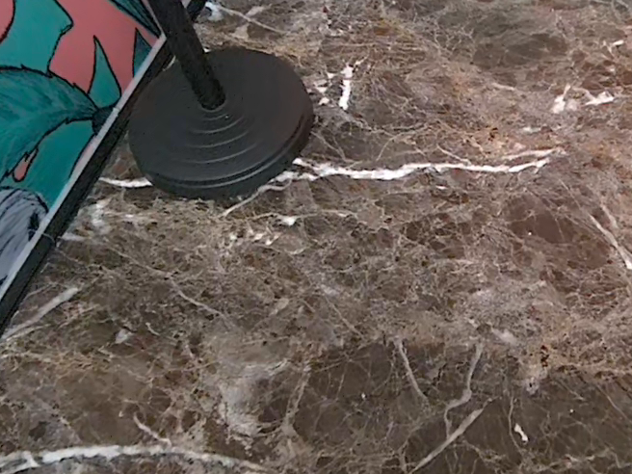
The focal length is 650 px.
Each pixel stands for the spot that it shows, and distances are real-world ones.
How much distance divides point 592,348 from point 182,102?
11.59 inches

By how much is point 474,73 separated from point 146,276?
24.2 centimetres

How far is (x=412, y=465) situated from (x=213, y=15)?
1.180 ft

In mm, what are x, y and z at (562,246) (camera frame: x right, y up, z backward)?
(143, -5, -361)

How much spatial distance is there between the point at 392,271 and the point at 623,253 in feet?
0.446

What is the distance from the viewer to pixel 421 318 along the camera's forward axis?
0.360 metres

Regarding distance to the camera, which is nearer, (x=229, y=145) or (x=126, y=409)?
(x=126, y=409)

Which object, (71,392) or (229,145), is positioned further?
(229,145)

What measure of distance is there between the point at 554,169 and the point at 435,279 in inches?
4.14

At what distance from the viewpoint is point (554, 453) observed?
302 millimetres

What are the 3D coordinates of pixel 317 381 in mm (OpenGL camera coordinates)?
(3, -71, -355)

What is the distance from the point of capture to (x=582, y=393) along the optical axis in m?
0.313

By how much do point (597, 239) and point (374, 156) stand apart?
0.152m

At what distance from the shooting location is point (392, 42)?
1.586ft

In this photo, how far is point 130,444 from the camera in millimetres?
363

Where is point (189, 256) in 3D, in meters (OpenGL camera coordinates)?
(-0.068, -0.011, -0.419)

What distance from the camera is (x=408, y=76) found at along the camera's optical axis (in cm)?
46.1

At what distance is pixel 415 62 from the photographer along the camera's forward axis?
1.533 feet

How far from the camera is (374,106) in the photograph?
1.484 ft

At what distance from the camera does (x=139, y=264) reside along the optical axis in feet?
1.390
